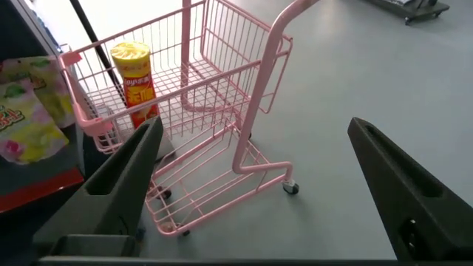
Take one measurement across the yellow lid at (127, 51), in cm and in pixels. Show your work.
Actual size ~ 6.7 cm
Edges: (111, 51), (149, 51)
Size in the image = 149 - 111 = 38 px
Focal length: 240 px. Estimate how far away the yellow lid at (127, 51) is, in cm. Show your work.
Distance = focal length * actual size / size in the image = 240 * 6.7 / 38 = 42.3 cm
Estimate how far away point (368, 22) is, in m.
2.178
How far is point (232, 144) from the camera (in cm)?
125.9
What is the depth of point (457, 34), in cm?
203.2
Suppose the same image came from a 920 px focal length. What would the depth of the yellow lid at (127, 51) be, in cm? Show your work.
Distance = focal length * actual size / size in the image = 920 * 6.7 / 38 = 162.2 cm
